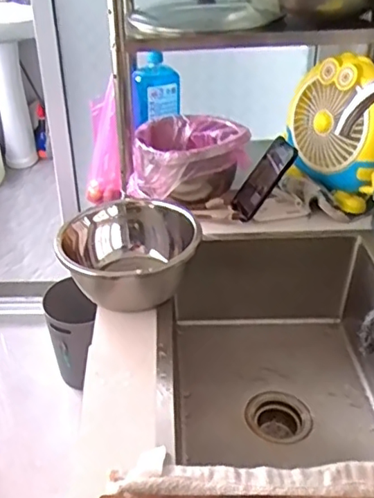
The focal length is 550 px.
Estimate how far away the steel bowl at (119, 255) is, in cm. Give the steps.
Edges: (53, 242), (200, 242)
Actual size ≈ 24.1 cm
Size in the image = 200 - 53 = 147 px
Distance from the camera = focal length · actual size / size in the image = 550 · 24.1 / 147 = 90.2 cm
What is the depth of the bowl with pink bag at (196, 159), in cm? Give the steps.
Edges: (132, 159), (246, 159)
Actual size ≈ 24.2 cm
Size in the image = 246 - 132 = 114 px
Distance from the camera = focal length · actual size / size in the image = 550 · 24.2 / 114 = 116.8 cm
